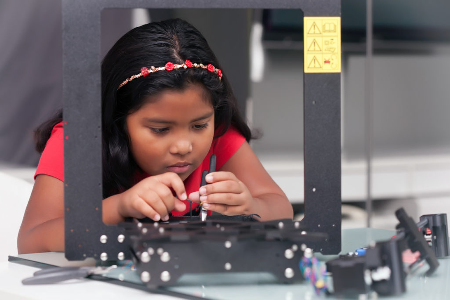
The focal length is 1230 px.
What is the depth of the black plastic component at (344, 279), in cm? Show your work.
Opposite edges: (346, 256), (346, 297)
Real span ≈ 4.9 cm
Span in the image = 297 - 256 = 41 px
Depth = focal length × real span / span in the image = 1230 × 4.9 / 41 = 147.0 cm
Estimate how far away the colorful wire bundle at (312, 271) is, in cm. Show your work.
Opposite edges: (301, 257), (328, 292)
Real span ≈ 5.4 cm
Span in the image = √((328 - 301)² + (292 - 257)²) = 44 px
Depth = focal length × real span / span in the image = 1230 × 5.4 / 44 = 151.0 cm
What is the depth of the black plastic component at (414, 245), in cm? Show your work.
Opposite edges: (396, 210), (433, 273)
Real span ≈ 9.2 cm
Span in the image = √((433 - 396)² + (273 - 210)²) = 73 px
Depth = focal length × real span / span in the image = 1230 × 9.2 / 73 = 155.0 cm
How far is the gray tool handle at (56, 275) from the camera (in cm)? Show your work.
Opposite edges: (23, 279), (90, 274)
Real span ≈ 8.5 cm
Span in the image = √((90 - 23)² + (279 - 274)²) = 67 px
Depth = focal length × real span / span in the image = 1230 × 8.5 / 67 = 156.0 cm
